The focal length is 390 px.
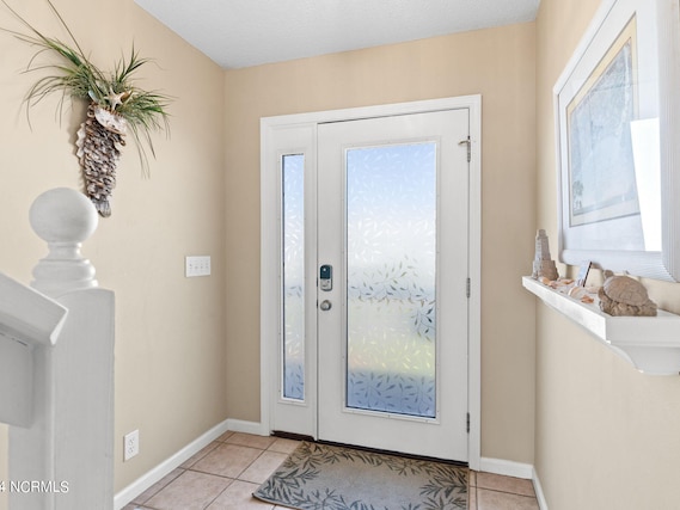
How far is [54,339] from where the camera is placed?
480 millimetres

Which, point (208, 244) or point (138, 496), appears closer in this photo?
point (138, 496)

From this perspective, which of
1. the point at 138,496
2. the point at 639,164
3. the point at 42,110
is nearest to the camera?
the point at 639,164

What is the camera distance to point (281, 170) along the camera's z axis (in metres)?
2.57

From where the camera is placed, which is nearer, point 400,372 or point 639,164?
point 639,164

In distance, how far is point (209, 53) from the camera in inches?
97.6

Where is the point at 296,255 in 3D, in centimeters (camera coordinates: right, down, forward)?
(-28, 0, 254)

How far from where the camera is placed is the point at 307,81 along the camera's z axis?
8.24ft

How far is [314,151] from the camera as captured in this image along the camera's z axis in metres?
2.48

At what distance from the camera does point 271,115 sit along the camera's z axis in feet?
8.47

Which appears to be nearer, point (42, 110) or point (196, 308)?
point (42, 110)

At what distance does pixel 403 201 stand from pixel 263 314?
45.7 inches

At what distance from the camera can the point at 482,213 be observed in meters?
2.19

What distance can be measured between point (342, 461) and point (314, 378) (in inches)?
19.7

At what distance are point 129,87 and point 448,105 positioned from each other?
1.65 meters

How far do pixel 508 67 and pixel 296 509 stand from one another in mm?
2528

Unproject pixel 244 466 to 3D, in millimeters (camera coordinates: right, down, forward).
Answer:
(-541, 1201, 2229)

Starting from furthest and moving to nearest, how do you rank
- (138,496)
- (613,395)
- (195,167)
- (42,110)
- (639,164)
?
(195,167), (138,496), (42,110), (613,395), (639,164)

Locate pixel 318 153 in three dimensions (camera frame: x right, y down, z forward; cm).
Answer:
(-13, -64, 247)

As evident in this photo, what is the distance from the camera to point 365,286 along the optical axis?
2399mm

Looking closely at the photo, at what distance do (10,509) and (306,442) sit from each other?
218 cm

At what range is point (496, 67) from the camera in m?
2.17

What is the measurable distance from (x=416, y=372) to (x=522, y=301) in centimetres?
72
